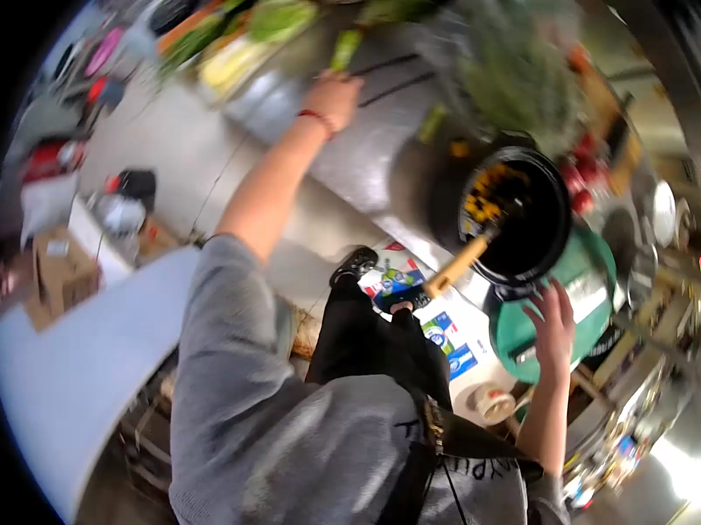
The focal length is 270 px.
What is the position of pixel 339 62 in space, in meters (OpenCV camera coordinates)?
(-0.038, -0.371, 0.401)

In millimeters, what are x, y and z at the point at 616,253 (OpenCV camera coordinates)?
(807, -45, 528)

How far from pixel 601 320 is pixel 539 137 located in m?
0.59

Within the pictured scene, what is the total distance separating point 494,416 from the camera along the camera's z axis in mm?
1405

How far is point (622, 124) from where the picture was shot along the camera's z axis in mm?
398

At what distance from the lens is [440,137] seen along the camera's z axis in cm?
45.3

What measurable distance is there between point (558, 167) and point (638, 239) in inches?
18.40

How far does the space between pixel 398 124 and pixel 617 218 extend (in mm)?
698

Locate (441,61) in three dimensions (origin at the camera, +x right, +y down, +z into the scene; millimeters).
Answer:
(139, -355, 354)

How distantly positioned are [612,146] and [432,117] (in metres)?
0.53

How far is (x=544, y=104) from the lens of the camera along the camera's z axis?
1.002 ft

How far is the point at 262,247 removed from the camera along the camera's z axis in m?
0.30

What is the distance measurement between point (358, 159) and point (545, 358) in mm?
456

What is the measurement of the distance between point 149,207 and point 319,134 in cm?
155.4

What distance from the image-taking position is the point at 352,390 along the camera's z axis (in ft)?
0.78

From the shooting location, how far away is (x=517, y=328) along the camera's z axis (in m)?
0.49

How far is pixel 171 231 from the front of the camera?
1270 mm

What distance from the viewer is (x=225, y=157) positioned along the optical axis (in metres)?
1.29
